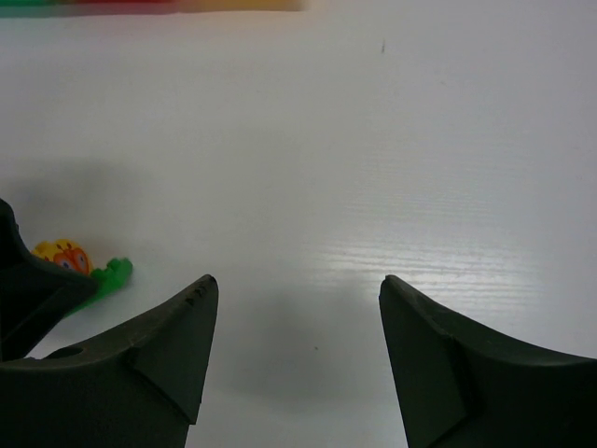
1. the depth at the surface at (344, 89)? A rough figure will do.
Roughly 0.30m.
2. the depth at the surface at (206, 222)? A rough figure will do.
Roughly 0.30m.
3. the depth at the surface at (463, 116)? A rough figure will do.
Roughly 0.29m.
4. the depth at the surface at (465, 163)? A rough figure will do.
Roughly 0.28m.
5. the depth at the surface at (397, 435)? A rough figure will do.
Roughly 0.25m.
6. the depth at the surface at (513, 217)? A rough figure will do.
Roughly 0.27m.
